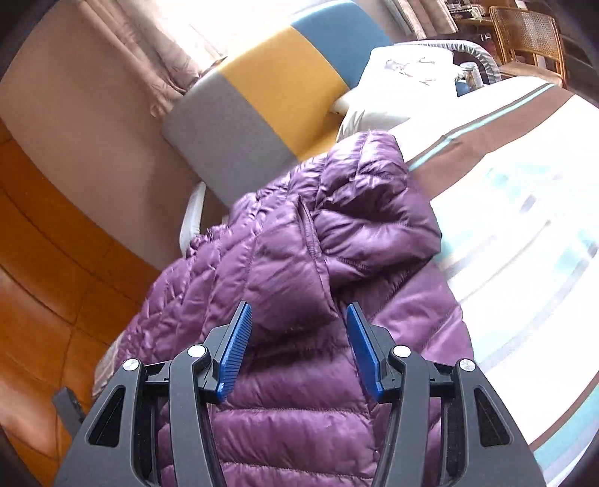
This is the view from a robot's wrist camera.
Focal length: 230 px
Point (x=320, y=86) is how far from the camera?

0.798 meters

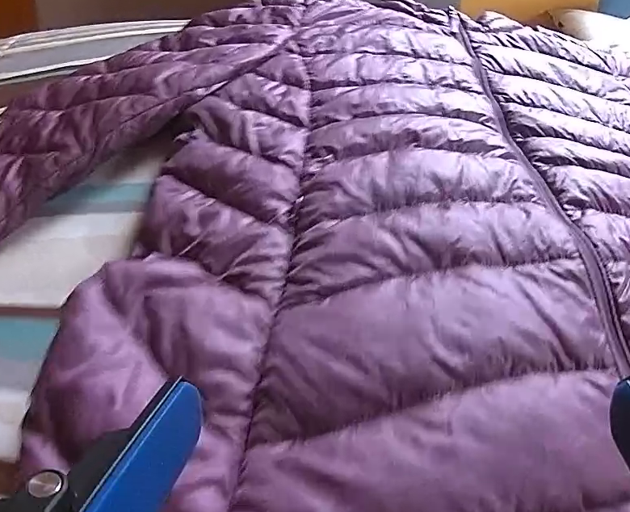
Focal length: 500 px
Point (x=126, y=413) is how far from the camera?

0.153 meters

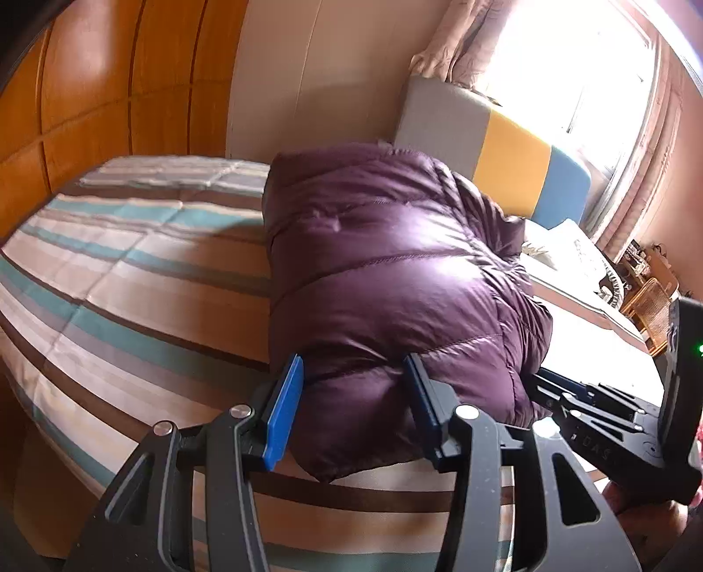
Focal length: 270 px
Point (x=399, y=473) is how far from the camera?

0.156 meters

